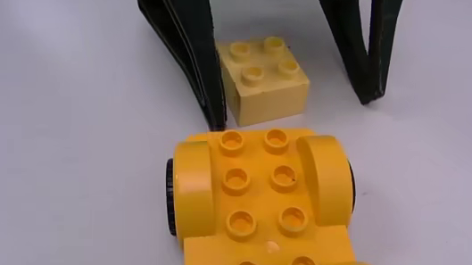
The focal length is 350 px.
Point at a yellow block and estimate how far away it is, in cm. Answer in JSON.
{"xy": [266, 85], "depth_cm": 14.8}
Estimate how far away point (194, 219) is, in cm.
10.5
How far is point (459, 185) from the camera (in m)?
0.149
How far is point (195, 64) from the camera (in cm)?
13.3
